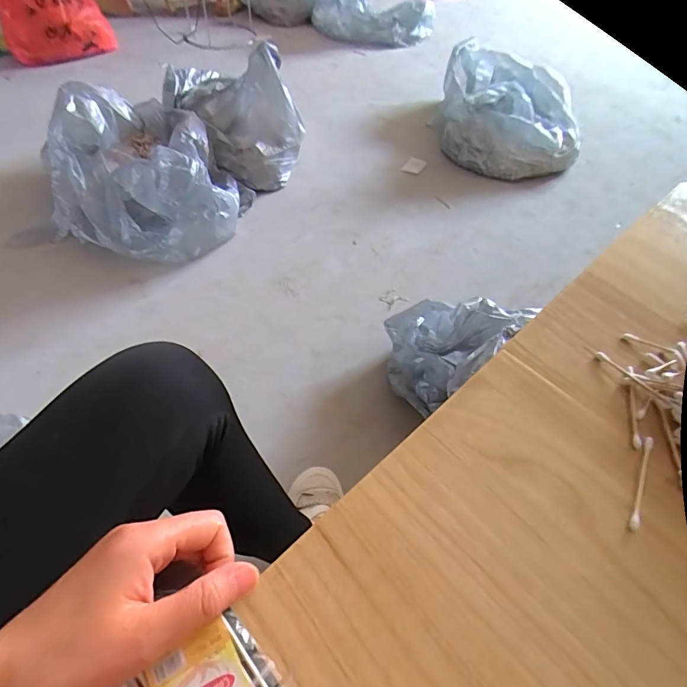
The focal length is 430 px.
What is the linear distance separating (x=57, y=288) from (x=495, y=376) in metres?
1.116

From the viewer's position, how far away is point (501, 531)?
0.256 m

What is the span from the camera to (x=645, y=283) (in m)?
0.391

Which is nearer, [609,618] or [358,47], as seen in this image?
[609,618]

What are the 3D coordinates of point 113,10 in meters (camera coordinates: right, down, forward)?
(-1.035, -1.499, 1.916)

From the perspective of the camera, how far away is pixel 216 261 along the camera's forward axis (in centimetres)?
111.8

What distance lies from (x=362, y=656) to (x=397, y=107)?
1816 mm

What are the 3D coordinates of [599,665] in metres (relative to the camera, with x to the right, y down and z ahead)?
(0.131, 0.164, 0.217)

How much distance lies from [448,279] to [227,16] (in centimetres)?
185.3

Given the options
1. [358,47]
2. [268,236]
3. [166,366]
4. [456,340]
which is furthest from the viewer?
[358,47]

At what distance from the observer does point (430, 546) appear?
0.250 meters

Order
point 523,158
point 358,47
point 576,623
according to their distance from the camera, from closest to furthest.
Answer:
point 576,623 → point 523,158 → point 358,47

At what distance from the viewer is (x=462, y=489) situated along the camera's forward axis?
0.270m

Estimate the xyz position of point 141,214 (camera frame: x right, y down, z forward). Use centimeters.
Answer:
(-52.2, -33.3, 110.2)

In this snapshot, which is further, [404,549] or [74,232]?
[74,232]

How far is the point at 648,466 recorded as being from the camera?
0.283m

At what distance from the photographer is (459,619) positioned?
0.747 feet

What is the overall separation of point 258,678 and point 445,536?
0.399 feet

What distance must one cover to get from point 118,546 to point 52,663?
0.157ft

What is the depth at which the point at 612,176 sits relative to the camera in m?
1.335

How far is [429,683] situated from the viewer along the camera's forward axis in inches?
8.28

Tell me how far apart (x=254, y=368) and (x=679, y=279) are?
0.745m

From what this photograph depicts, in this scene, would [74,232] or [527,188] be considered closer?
[74,232]
